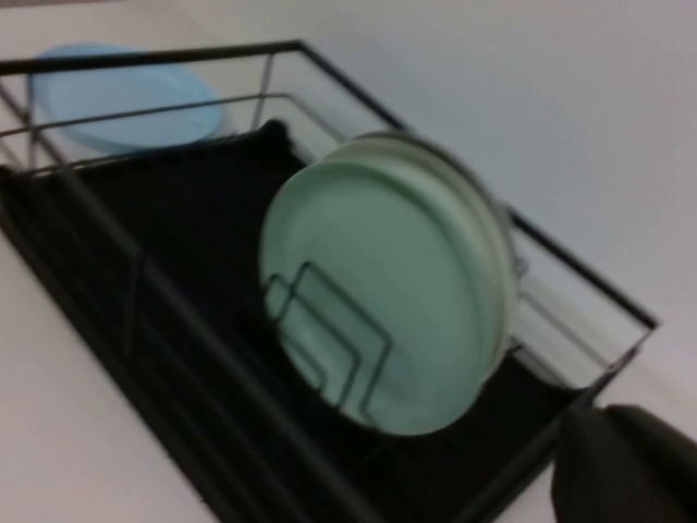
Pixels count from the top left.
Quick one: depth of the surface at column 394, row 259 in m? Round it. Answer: 0.41 m.
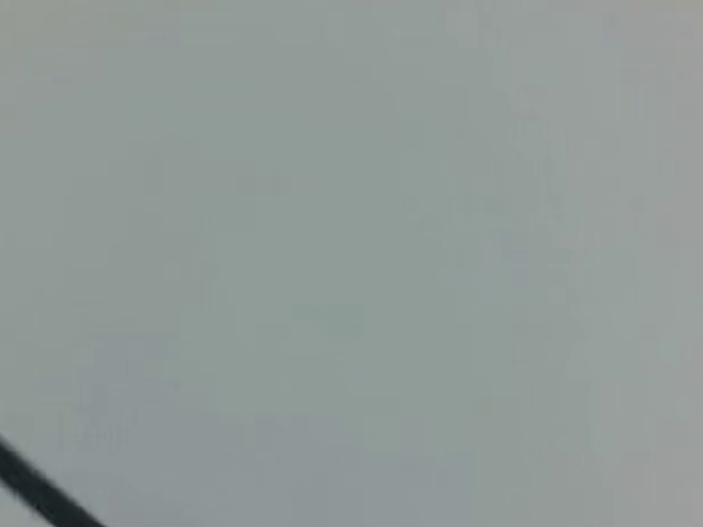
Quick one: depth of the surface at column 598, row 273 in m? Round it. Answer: 0.60 m.
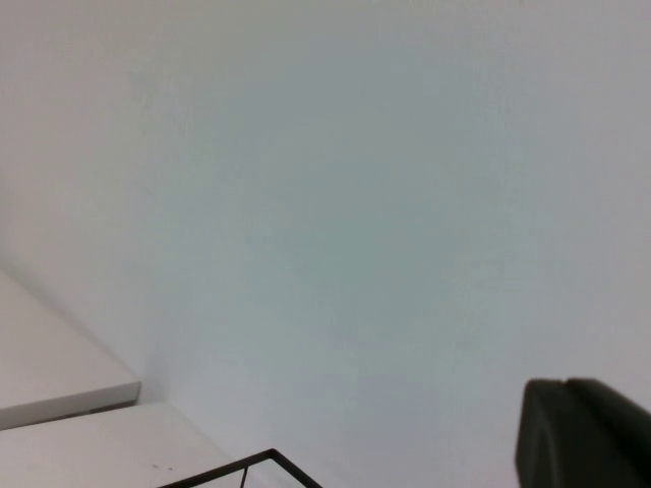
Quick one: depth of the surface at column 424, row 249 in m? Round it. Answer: 0.59 m.
